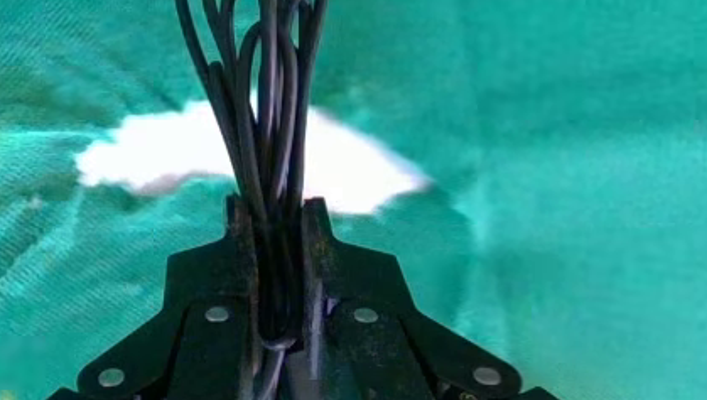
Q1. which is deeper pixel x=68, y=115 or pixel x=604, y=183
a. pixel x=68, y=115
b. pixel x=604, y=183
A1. b. pixel x=604, y=183

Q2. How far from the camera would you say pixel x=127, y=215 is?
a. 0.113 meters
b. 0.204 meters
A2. b. 0.204 meters

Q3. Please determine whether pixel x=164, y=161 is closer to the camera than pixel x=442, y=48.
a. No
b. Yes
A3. b. Yes

